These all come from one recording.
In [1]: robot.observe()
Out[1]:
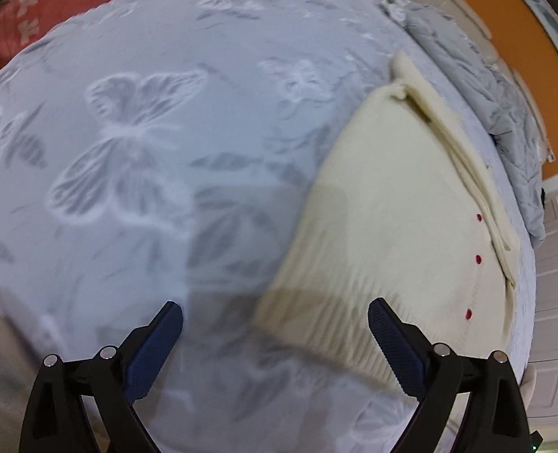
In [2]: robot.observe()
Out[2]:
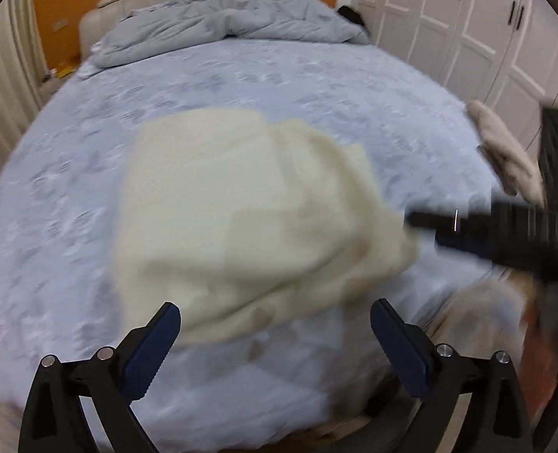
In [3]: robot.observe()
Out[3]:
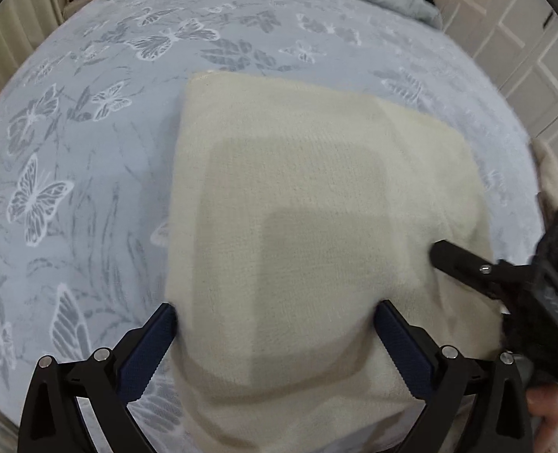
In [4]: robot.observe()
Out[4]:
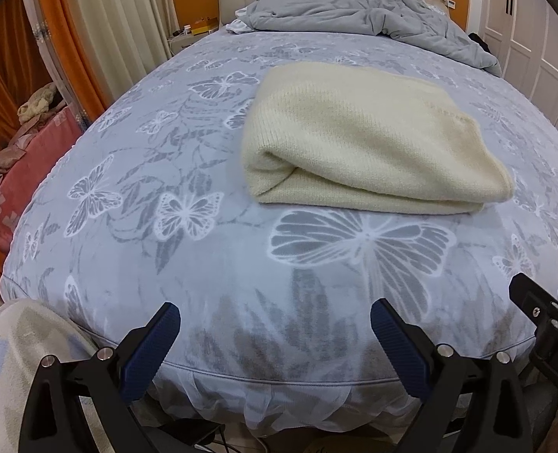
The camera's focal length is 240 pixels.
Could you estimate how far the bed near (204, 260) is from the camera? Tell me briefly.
Estimated at 15.2 centimetres.
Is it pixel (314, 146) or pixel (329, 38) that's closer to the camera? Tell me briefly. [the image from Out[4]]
pixel (314, 146)
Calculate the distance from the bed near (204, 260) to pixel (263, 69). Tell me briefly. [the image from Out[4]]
Around 38.7 centimetres, point to point.
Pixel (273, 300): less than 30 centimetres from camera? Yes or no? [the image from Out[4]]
yes
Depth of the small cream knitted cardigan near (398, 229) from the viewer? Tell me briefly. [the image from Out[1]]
It's roughly 18.0 centimetres from the lens.
